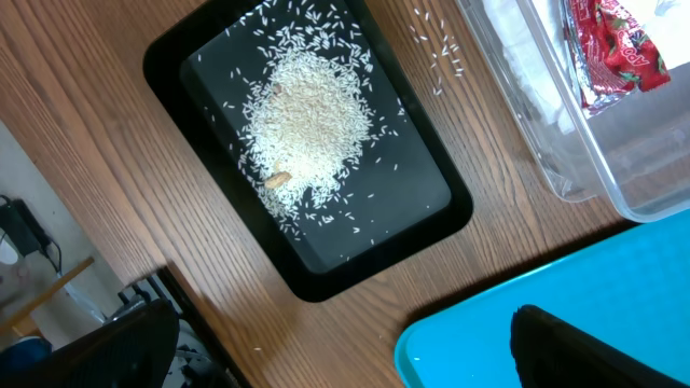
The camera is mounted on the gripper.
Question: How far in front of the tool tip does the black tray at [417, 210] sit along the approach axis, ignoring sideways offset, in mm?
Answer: 235 mm

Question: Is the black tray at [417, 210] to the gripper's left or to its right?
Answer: Right

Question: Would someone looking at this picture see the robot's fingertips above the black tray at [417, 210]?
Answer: No

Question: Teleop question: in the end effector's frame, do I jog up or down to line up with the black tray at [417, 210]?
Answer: Down

